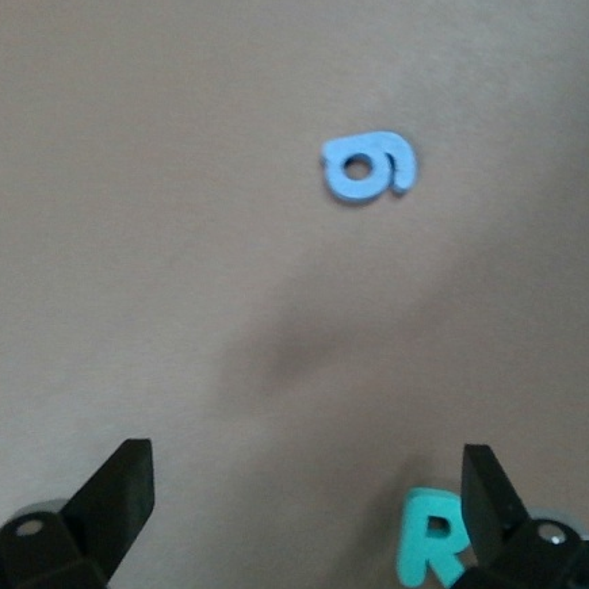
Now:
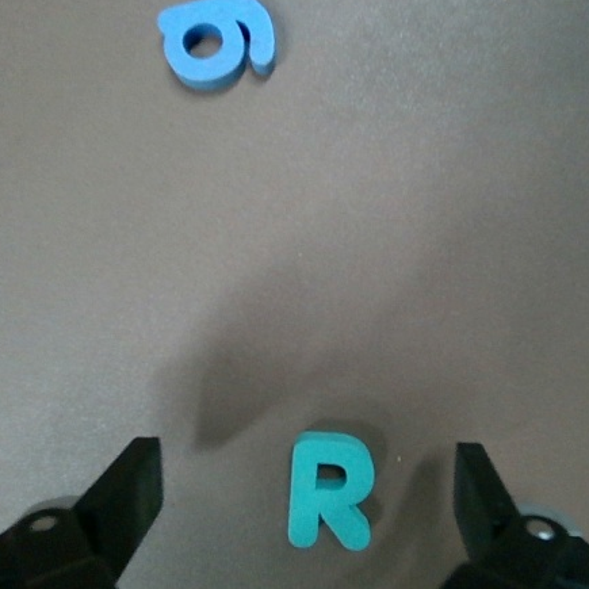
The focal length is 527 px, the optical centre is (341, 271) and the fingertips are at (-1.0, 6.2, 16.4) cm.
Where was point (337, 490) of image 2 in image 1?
[443, 540]
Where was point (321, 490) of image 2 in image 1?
[430, 539]
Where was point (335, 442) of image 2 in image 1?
[443, 498]
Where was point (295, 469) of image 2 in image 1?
[408, 519]
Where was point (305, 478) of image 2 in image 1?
[416, 527]
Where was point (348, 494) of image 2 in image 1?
[452, 544]
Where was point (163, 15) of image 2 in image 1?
[328, 145]
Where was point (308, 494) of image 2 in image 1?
[418, 541]
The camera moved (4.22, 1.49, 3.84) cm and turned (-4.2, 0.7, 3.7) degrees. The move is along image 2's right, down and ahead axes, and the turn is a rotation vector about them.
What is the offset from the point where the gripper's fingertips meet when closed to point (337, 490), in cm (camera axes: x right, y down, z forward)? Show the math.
Same point in image 1: (443, 540)
Lens distortion: small
Corrected for the turn = (443, 540) rotated by (4.2, -0.7, -3.7) degrees = (448, 486)
Shift in x = 448 - 337 = 111 px
Pixels from centre = 448 - 341 = 107 px
Depth = (focal length * move right - pixels from centre * move ahead) / shift = (527 * 4.22 - 107 * 3.84) / 111 = (2223.94 - 410.88) / 111 = 1813.06 / 111 = 16.3 cm
Right of the camera = (x - centre x) * depth / focal length = (337 - 341) * 16.3 / 527 = -0.1 cm
Down from the camera = (y - centre y) * depth / focal length = (490 - 271) * 16.3 / 527 = 6.8 cm
Offset = (right, down, depth) - fingertips = (-0.1, 6.8, 16.3) - (-1.0, 6.2, 16.4) = (0.9, 0.6, -0.1) cm
Between the fingers? yes
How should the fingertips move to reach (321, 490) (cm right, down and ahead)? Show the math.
Same point in image 1: (430, 539)
Lens distortion: small
Corrected for the turn = (430, 539) rotated by (4.2, -0.7, -3.7) degrees = (436, 486)
Shift in x = 436 - 321 = 115 px
Pixels from centre = 436 - 341 = 95 px
Depth = (focal length * move right - pixels from centre * move ahead) / shift = (527 * 4.22 - 95 * 3.84) / 115 = (2223.94 - 364.8) / 115 = 1859.14 / 115 = 16.2 cm
Right of the camera = (x - centre x) * depth / focal length = (321 - 341) * 16.2 / 527 = -0.6 cm
Down from the camera = (y - centre y) * depth / focal length = (490 - 271) * 16.2 / 527 = 6.7 cm
Offset = (right, down, depth) - fingertips = (-0.6, 6.7, 16.2) - (-1.0, 6.2, 16.4) = (0.4, 0.5, -0.2) cm
Between the fingers? yes
